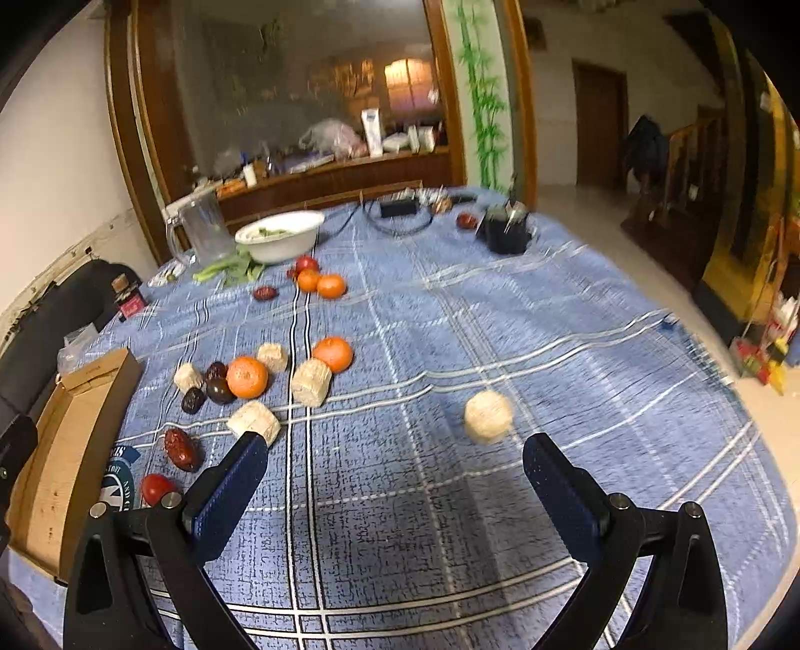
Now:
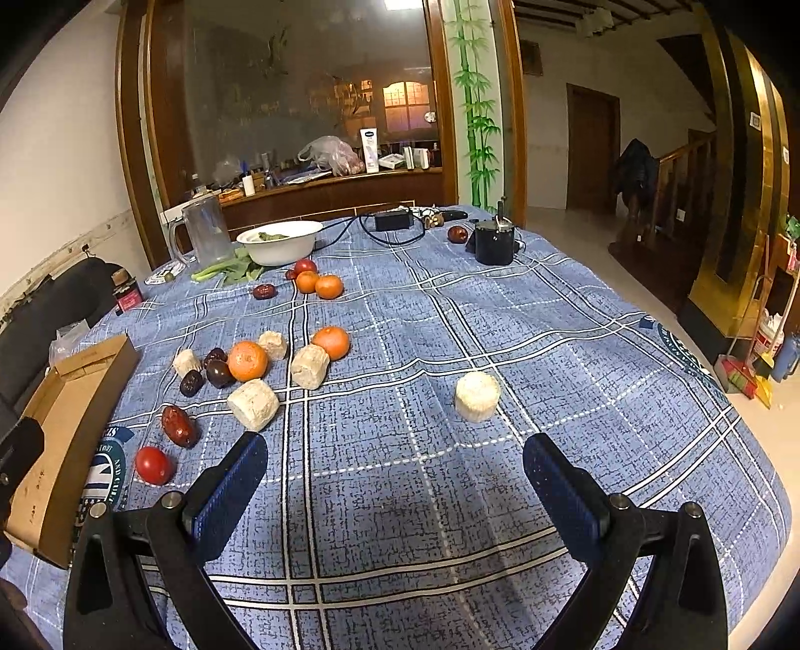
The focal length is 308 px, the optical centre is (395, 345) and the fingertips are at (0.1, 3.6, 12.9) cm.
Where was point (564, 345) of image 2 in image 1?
[583, 352]
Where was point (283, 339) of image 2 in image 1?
[284, 351]
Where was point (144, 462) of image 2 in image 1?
[151, 489]
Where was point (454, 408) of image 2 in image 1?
[463, 430]
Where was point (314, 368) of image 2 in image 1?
[314, 387]
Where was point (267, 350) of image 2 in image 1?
[267, 365]
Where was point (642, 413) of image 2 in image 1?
[661, 432]
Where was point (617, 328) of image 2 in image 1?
[637, 331]
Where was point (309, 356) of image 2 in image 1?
[309, 373]
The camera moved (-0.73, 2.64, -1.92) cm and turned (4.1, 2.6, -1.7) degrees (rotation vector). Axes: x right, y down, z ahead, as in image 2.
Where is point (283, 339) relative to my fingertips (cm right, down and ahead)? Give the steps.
In image 1: (284, 351)
Lens distortion: small
With the camera's turn undone = (284, 351) rotated by (-4.1, -2.6, 1.7) degrees = (267, 370)
Parallax in y = 370 - 339 = 31 px
Pixels from centre = 370 - 345 = 25 px
Depth = (focal length × move down - pixels from centre × move ahead) / parallax = (308 × 2.64 - 25 × (-1.92)) / 31 = (813.12 - (-48)) / 31 = 861.12 / 31 = 27.8 cm
Right of the camera ≈ -10.6 cm
Down from the camera ≈ -0.5 cm
From the fingertips = (right, down, depth) - fingertips = (-10.6, -0.5, 27.8) - (0.1, 3.6, 12.9) = (-10.7, -4.1, 14.9) cm
Is that point where the fingertips would close? no
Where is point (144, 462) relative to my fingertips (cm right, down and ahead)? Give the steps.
In image 1: (151, 489)
Lens distortion: too large to triangulate
Estimated depth ≈ 15.3 cm
Right of the camera ≈ -18.0 cm
Down from the camera ≈ 8.4 cm
From the fingertips = (right, down, depth) - fingertips = (-18.0, 8.4, 15.3) - (0.1, 3.6, 12.9) = (-18.1, 4.8, 2.4) cm
Is that point where the fingertips would close? no
